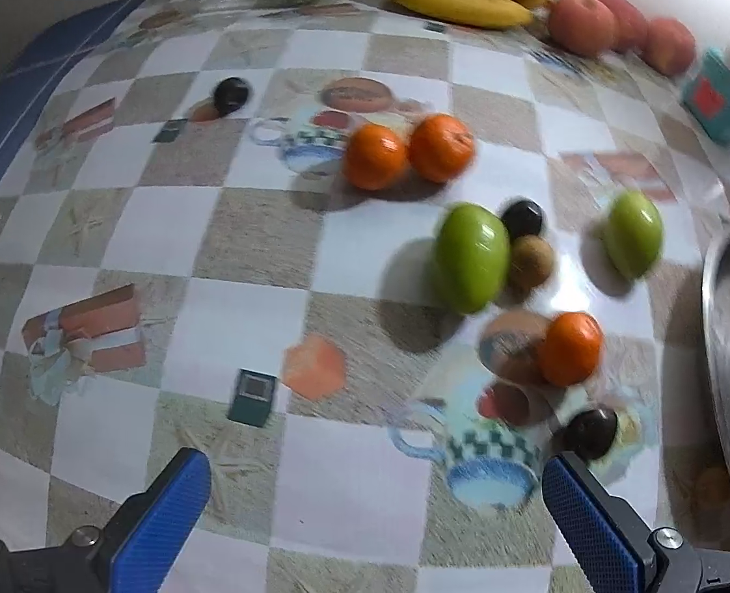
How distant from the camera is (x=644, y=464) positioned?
161mm

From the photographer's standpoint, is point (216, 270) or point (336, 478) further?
point (216, 270)

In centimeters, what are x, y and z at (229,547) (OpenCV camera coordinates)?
(-6.1, 11.0, 14.5)

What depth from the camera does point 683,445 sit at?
0.538ft

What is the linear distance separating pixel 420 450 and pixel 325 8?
0.39m

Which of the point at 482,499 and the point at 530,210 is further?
the point at 530,210

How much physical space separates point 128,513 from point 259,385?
110mm

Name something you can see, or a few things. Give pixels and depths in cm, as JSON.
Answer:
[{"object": "dark plum", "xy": [591, 433], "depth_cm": 15.3}]

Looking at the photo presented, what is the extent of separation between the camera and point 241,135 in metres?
0.24

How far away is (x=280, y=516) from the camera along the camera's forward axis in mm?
152

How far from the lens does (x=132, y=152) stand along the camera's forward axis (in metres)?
0.24

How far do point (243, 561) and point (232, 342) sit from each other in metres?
0.10

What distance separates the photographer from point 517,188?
22.8cm

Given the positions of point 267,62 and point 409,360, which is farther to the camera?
point 267,62

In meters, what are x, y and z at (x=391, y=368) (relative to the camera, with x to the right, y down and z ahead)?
(0.012, 0.033, 0.181)

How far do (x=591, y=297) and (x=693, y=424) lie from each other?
0.10m

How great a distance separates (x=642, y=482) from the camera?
0.516ft

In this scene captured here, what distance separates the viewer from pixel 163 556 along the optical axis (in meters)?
0.07
